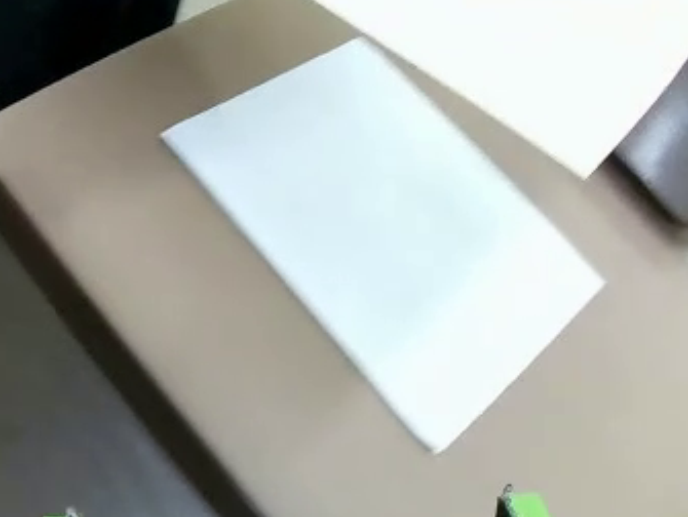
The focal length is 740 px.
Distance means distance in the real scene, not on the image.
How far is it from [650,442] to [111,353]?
40.0 cm

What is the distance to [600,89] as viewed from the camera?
13.26 inches

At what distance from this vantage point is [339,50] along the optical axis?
0.62m

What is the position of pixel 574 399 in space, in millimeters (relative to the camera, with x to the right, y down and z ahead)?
(172, 101, 526)

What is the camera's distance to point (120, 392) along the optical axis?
42.4 cm

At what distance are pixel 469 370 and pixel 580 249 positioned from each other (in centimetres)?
16.1

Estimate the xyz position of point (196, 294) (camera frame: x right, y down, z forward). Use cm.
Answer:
(-9.6, 2.3, 47.7)

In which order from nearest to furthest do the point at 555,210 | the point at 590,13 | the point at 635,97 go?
the point at 635,97
the point at 590,13
the point at 555,210

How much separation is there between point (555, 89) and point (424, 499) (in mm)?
267

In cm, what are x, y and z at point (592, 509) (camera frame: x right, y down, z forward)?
(18.1, 17.5, 48.9)

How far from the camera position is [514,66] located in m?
0.34

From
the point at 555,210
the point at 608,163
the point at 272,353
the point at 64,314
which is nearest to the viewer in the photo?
the point at 64,314

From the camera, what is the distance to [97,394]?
0.42 meters

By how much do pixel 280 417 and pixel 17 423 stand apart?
162 millimetres

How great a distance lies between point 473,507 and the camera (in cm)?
46.4

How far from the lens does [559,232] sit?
59.7cm

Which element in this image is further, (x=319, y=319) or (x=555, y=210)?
(x=555, y=210)

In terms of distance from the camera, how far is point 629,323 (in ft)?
1.89

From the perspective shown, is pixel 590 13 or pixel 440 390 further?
pixel 440 390

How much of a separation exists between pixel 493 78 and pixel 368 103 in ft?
0.90

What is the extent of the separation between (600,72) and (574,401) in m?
0.27

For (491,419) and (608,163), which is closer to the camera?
(491,419)

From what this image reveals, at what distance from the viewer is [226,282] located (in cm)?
48.8
